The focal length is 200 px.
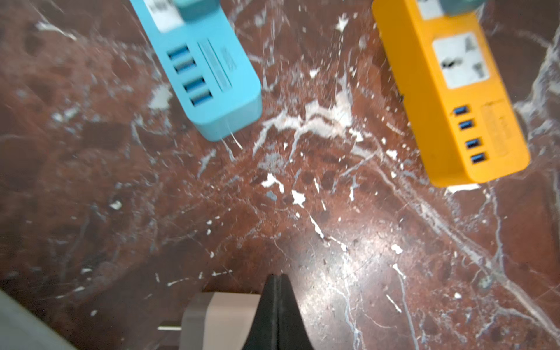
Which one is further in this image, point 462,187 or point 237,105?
point 462,187

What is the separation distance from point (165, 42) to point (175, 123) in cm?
4.9

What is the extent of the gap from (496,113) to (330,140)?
0.11 m

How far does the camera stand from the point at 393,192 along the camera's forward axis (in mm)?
153

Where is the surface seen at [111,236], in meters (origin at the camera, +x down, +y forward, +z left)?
(0.040, 0.134, 0.114)

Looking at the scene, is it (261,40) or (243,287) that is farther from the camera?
(261,40)

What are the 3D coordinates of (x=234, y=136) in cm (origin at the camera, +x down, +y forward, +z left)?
(-2.6, 14.8, 3.3)

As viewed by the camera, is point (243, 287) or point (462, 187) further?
point (462, 187)

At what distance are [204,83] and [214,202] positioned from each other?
0.246ft

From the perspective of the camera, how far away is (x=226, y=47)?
124 millimetres

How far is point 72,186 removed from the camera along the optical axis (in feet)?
0.44

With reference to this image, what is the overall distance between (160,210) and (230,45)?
0.11 m

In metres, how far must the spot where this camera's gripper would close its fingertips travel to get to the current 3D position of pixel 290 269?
0.05

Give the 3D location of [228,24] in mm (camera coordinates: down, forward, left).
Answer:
(-89, 125, 32)

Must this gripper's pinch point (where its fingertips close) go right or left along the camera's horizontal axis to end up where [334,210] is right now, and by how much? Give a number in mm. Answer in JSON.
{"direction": "right", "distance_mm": 42}

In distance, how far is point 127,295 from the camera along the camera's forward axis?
0.427 ft

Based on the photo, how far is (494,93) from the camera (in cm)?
13.5

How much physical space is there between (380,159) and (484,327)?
0.14m

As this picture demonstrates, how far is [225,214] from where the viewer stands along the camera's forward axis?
141 mm

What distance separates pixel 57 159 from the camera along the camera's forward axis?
13.7cm

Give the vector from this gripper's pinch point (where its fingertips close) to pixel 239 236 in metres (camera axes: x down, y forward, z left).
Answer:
(-0.008, 0.045, 0.028)

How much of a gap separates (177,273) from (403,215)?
0.557 feet

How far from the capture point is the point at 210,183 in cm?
14.3

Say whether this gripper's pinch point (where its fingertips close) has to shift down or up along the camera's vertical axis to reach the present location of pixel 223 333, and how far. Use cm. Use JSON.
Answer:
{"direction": "down", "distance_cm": 3.2}

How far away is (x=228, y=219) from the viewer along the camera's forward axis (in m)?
0.14
